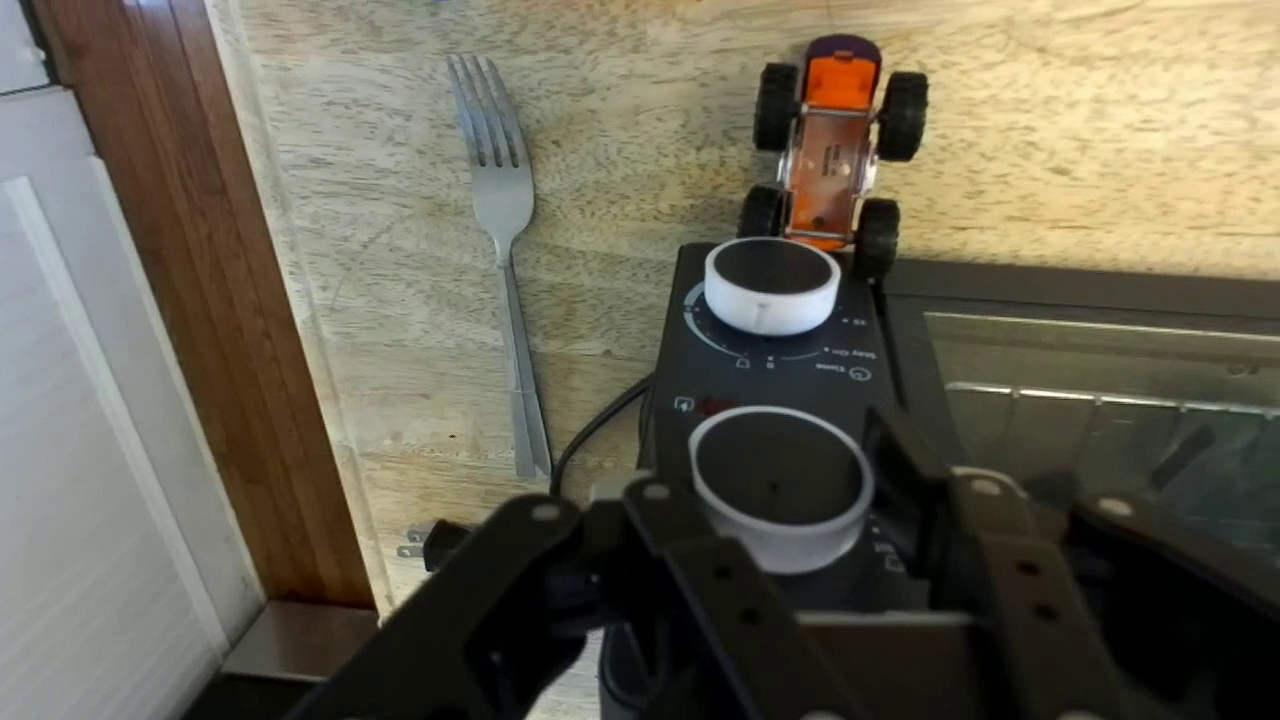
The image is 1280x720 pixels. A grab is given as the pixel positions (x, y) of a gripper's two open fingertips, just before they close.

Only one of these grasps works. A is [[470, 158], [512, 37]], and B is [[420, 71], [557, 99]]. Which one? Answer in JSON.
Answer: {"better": "B", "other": "slips"}

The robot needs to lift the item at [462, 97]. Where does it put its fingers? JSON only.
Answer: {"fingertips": [[428, 99], [553, 101]]}

